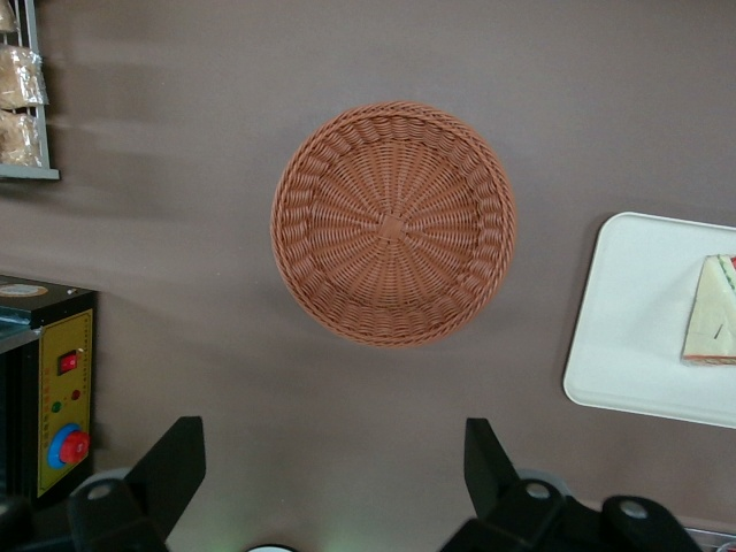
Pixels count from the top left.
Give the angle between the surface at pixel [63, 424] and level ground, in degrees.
89

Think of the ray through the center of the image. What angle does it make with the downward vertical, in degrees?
10

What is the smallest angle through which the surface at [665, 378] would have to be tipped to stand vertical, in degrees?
89

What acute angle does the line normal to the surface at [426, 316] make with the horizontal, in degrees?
48

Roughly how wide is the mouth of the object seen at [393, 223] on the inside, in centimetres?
27.4

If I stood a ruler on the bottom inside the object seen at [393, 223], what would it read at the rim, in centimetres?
4.4

